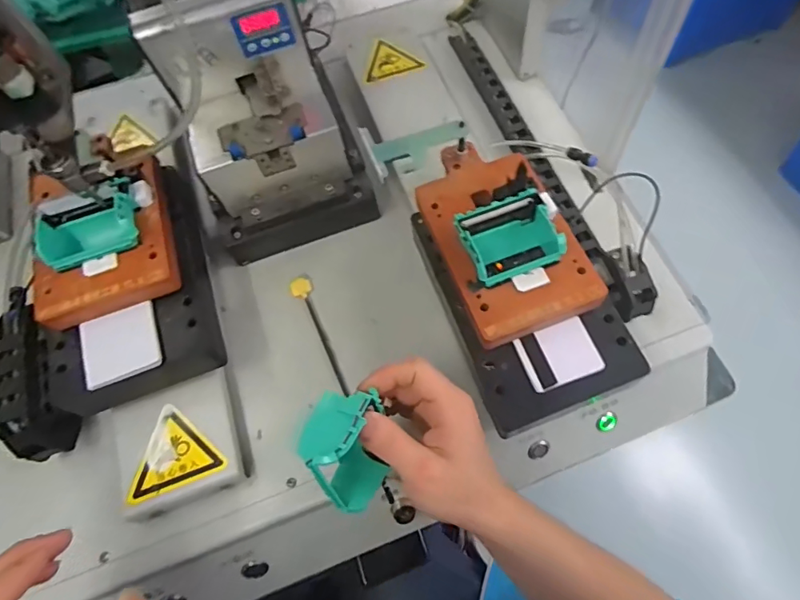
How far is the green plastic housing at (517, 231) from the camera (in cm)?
38.4
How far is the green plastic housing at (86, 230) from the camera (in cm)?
39.2
